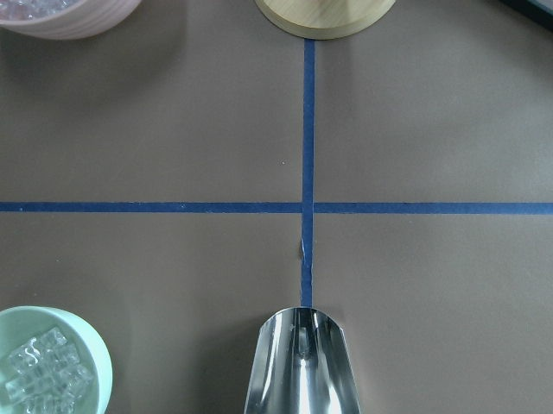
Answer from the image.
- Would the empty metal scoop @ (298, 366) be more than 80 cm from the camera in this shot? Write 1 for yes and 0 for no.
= 0
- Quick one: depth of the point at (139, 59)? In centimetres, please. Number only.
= 40
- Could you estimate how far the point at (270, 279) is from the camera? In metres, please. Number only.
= 0.37
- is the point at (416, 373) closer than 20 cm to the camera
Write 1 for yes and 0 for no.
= 0
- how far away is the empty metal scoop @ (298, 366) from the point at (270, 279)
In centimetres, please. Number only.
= 8
